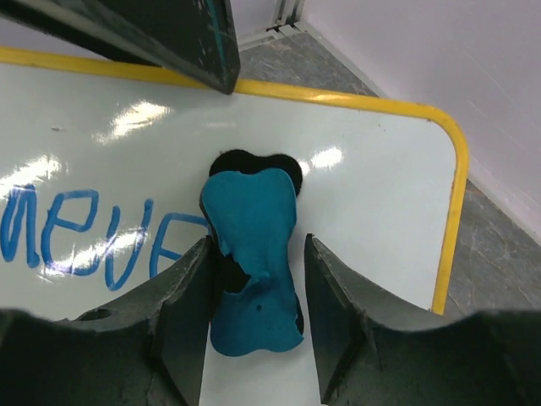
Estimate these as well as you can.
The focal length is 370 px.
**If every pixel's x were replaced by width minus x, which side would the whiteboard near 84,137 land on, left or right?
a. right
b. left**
a

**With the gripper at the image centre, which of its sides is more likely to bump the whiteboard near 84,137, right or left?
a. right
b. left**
b

